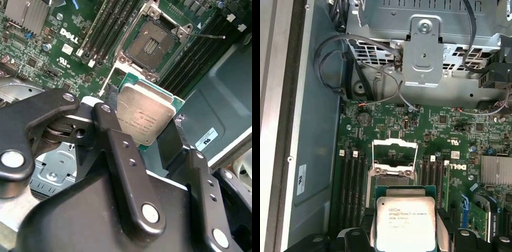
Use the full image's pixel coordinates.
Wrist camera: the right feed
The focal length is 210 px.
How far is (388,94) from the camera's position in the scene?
1.143 feet

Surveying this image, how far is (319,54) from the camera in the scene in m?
0.221

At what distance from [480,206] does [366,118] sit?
20.4 centimetres

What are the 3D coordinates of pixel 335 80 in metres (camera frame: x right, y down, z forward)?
(-0.073, -0.065, 0.302)

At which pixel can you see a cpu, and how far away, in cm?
[405,223], 14.5 cm

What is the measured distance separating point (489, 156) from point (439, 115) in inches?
3.83

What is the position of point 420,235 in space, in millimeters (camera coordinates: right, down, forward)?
(24, 77, 144)

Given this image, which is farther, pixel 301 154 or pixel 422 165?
pixel 422 165

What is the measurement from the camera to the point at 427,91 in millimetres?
344

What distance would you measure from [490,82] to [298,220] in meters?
0.274

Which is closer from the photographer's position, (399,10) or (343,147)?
(399,10)

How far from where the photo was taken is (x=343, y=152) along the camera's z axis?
12.29 inches

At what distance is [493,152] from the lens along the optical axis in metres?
0.315

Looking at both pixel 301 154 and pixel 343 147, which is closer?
pixel 301 154

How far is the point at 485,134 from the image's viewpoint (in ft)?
1.045

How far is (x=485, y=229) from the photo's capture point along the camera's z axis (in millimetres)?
243

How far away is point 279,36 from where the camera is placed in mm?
373

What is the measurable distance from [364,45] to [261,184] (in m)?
0.282

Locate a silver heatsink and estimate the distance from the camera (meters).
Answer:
(496, 171), 0.304 meters
